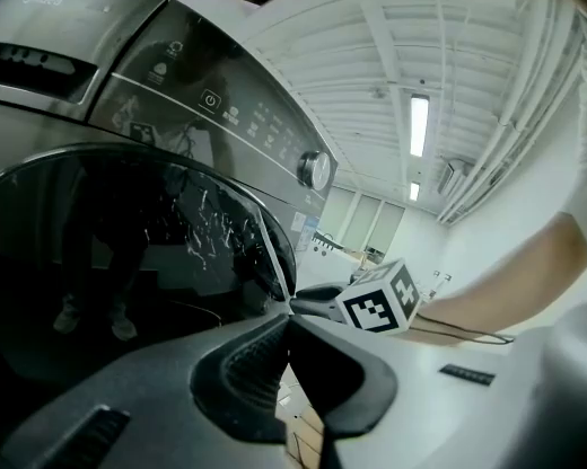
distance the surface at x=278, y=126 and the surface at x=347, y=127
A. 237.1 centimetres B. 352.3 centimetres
B.
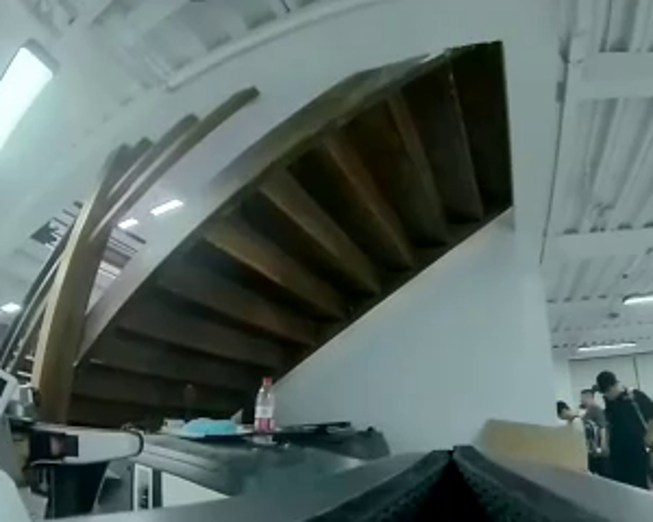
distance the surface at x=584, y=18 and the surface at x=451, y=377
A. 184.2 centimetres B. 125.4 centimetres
A.
